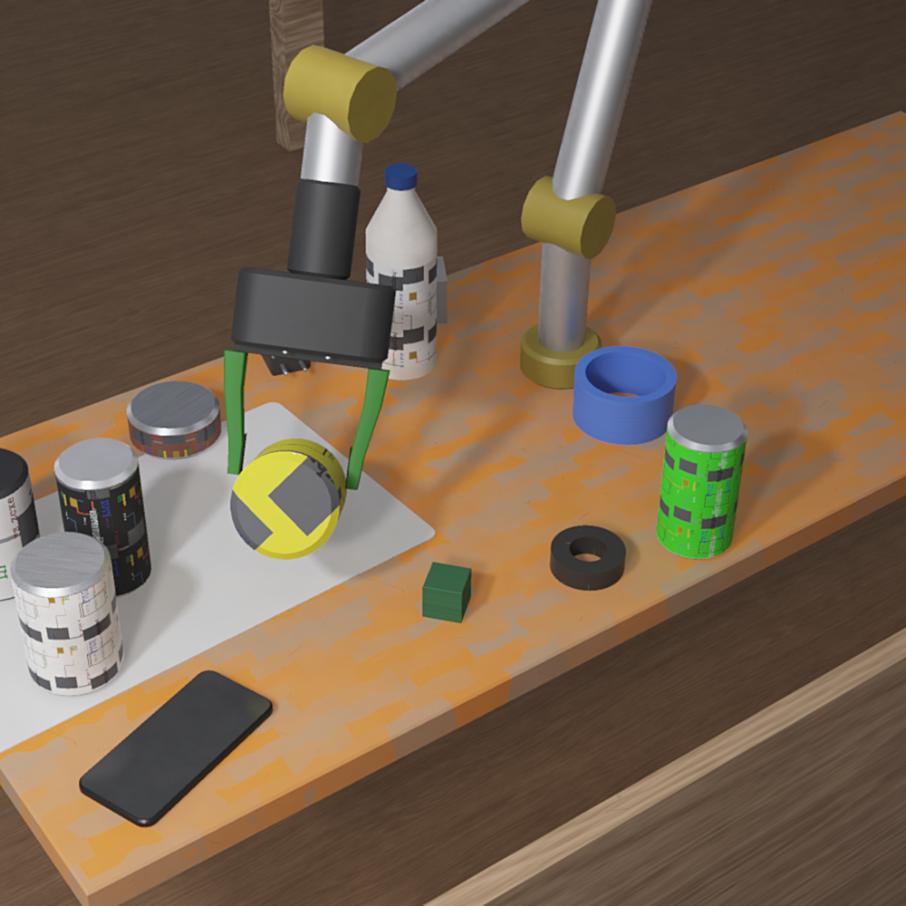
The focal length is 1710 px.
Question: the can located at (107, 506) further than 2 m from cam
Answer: No.

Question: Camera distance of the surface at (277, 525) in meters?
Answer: Approx. 1.32 m.

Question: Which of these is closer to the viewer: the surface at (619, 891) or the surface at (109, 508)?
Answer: The surface at (619, 891).

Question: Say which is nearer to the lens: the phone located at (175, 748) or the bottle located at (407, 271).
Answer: The phone.

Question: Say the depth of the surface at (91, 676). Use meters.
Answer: Approx. 1.31 m.

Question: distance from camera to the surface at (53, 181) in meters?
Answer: Approx. 3.81 m.

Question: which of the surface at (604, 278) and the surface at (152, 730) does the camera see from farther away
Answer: The surface at (604, 278).

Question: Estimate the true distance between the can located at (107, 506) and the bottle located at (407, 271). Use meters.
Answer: Approx. 0.40 m.

